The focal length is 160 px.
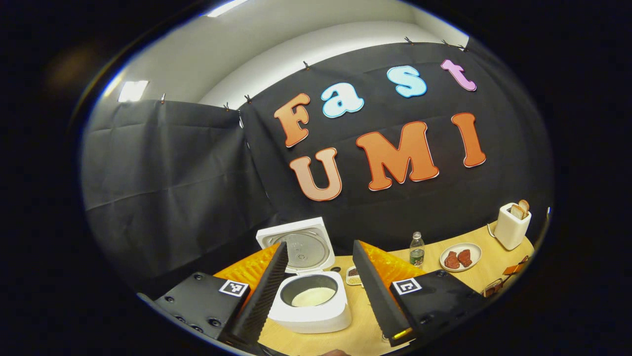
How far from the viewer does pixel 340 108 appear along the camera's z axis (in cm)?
73.7

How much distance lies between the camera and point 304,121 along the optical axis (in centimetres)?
86.8

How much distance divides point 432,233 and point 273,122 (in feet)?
4.054

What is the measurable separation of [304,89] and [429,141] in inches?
30.44

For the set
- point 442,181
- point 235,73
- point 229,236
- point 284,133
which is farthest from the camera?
point 235,73

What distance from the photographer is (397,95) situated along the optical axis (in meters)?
0.571

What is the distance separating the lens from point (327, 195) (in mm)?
883

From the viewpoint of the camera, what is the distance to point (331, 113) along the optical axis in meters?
0.773

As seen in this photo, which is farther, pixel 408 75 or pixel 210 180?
pixel 210 180

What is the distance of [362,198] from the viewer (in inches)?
30.43

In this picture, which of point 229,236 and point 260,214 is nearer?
point 229,236

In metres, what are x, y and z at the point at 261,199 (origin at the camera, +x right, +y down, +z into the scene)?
(-0.391, 0.148, 1.058)

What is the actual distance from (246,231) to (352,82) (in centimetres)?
113.7

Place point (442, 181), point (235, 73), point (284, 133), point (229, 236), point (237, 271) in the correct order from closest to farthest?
point (237, 271)
point (442, 181)
point (229, 236)
point (284, 133)
point (235, 73)

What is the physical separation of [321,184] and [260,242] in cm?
51.7

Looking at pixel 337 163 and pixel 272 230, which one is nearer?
pixel 272 230

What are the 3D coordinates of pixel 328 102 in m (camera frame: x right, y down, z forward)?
(0.059, -0.487, 0.766)

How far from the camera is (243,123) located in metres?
1.146

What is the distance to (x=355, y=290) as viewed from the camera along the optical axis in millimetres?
479

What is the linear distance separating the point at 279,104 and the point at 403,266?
1.134 m

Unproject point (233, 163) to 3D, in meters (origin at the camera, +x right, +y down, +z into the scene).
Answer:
(-0.567, -0.127, 0.953)

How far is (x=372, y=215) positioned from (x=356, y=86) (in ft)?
2.524

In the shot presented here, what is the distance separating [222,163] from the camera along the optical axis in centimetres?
87.8
